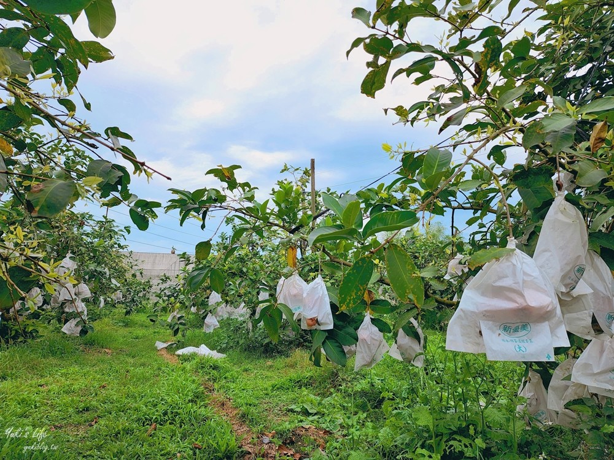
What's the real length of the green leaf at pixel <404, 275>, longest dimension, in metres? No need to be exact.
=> 0.14 m
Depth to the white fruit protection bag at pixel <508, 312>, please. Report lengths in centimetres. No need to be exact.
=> 87 cm
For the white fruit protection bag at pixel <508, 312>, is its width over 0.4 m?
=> no
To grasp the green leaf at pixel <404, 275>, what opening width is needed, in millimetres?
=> 61 mm
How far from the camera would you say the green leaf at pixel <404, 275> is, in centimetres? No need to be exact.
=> 83 cm
